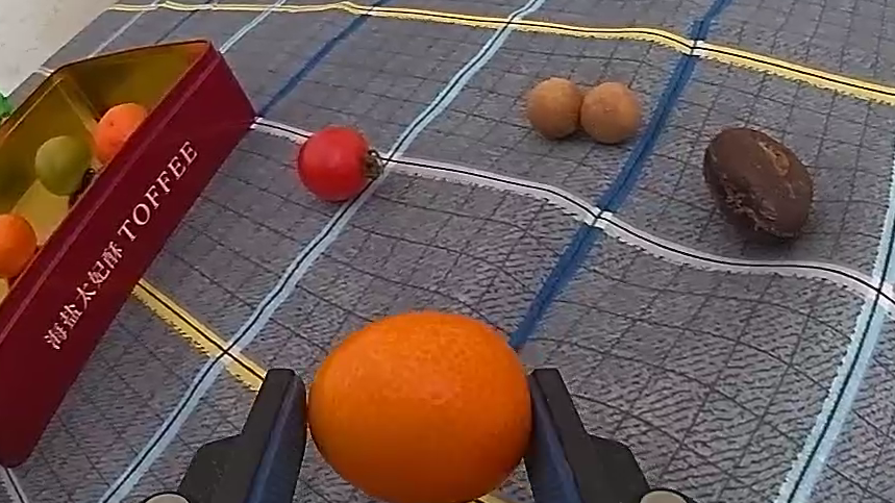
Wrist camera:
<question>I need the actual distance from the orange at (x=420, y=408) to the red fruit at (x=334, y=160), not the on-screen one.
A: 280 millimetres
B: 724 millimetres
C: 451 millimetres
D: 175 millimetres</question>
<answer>D</answer>
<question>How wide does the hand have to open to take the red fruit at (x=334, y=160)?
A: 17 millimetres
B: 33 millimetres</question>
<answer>B</answer>
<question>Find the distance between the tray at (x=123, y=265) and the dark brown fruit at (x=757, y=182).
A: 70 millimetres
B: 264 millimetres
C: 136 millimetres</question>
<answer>B</answer>
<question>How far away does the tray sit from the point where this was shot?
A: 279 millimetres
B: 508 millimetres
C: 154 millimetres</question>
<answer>A</answer>
